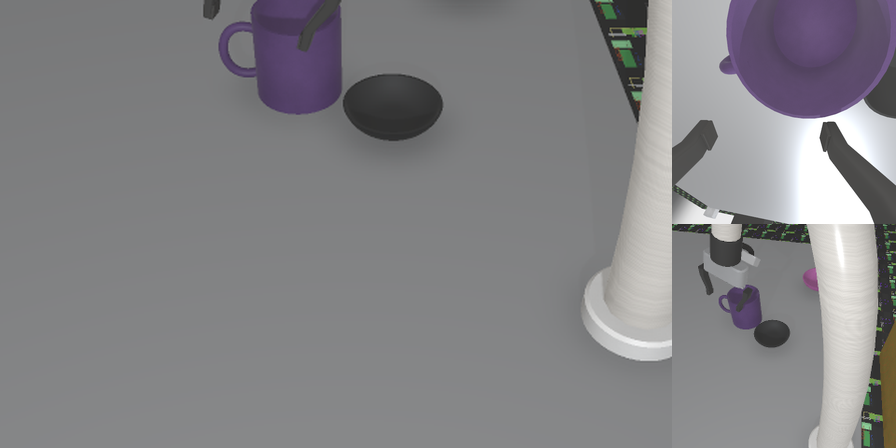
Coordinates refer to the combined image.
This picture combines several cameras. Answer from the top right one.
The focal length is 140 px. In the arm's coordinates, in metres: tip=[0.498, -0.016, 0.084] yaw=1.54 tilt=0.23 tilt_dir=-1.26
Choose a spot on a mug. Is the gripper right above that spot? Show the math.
Mug: pixel (810, 52)
Going straight down, the gripper lands at: (791, 73)
Error right in the image ~ 0.022 m
Error up in the image ~ 0.032 m
Image right, in the arm's axes = (cos(yaw), sin(yaw)) = (cos(1.54), sin(1.54)) = (0.031, 1.000)
Image up, in the arm's axes = (-sin(yaw), cos(yaw)) = (-1.000, 0.031)
Move = error right * image right + error up * image up = 0.022 * (0.031, 1.000) + 0.032 * (-1.000, 0.031) = (-0.031, 0.023) m
Target = tip + move = (0.498, -0.016) + (-0.031, 0.023) = (0.467, 0.007) m
Distance to move = sqrt((-0.031)**2 + 0.023**2) = 0.039 m
Lined up (within 0.02 m)? 0.039 >= 0.02, so no
